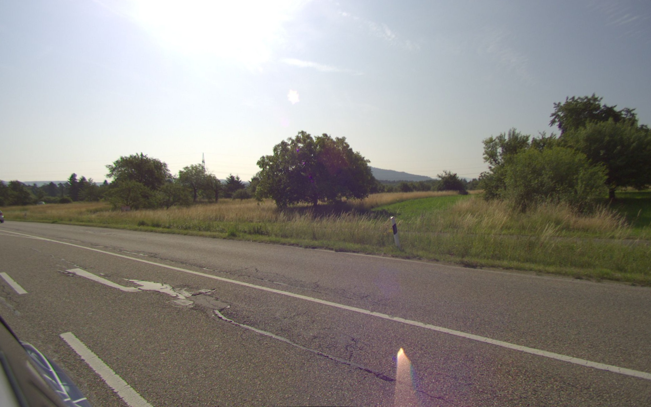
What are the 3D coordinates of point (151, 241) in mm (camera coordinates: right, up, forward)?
(-7027, -1574, 14101)

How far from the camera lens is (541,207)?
715 inches

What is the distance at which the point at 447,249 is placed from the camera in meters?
9.91

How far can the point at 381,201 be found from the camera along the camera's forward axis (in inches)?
1534

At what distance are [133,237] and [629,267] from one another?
17755 millimetres

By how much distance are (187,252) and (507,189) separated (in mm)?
22979

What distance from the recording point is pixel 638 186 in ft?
78.1

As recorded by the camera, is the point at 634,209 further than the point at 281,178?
No

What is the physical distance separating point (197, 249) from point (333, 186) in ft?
62.4

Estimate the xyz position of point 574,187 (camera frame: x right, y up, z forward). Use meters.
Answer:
(13.57, 0.78, 18.10)

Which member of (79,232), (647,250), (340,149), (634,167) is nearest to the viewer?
(647,250)

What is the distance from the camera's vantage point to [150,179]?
2454 inches

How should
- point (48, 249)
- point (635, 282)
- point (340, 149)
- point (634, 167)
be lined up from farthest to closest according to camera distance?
1. point (340, 149)
2. point (634, 167)
3. point (48, 249)
4. point (635, 282)

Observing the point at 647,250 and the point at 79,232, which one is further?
the point at 79,232

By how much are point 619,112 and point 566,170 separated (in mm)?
24337

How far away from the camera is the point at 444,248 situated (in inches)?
401

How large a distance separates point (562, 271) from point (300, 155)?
2347cm

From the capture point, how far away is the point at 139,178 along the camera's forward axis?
6002 cm

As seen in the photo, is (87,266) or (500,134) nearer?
(87,266)

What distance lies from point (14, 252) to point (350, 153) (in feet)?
76.2

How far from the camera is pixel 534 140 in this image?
25.8 m

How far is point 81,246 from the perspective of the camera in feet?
42.7

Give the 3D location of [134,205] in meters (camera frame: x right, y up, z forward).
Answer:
(-25.12, -0.40, 45.60)
